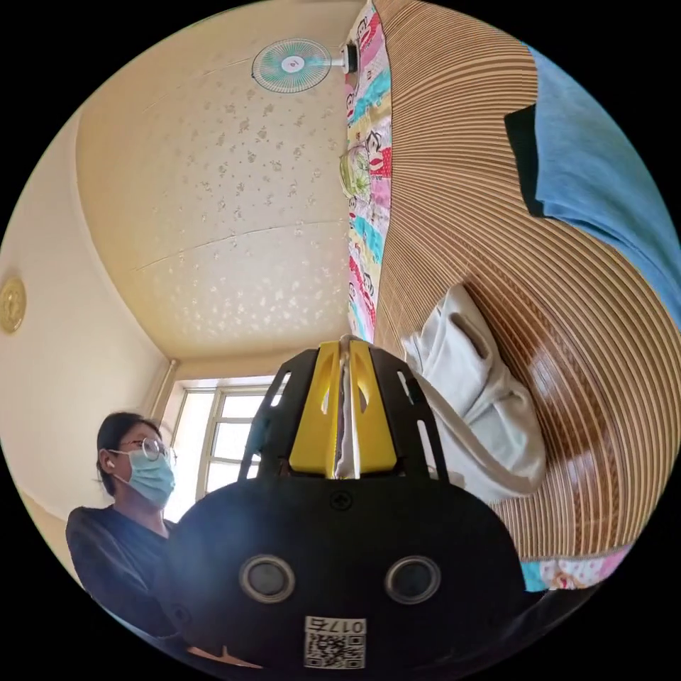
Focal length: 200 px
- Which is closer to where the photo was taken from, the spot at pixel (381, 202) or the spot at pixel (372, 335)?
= spot at pixel (381, 202)
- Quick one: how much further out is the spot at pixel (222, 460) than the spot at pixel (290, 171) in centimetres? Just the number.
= 71.9
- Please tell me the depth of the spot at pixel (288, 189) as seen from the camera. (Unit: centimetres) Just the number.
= 106.4
